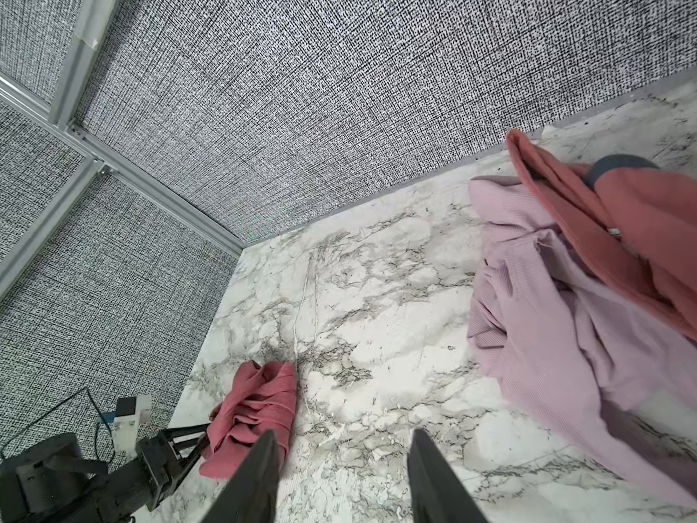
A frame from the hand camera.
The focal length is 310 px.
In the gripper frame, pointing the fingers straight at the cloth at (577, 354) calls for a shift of 17.6 cm to the right and 7.1 cm down.
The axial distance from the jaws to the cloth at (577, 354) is 11.8 cm.
